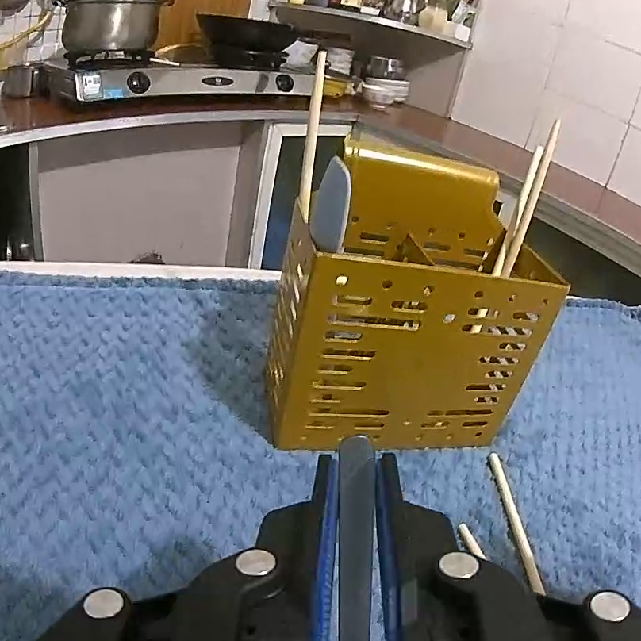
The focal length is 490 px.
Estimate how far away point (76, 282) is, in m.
0.364
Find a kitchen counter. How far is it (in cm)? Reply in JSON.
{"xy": [197, 115], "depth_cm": 95.7}
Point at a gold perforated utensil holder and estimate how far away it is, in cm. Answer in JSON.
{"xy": [408, 353], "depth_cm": 26.4}
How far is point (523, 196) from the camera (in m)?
0.309
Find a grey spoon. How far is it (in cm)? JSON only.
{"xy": [356, 639], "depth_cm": 10.3}
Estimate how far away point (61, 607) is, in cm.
17.3
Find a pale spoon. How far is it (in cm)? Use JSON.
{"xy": [332, 202], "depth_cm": 21.3}
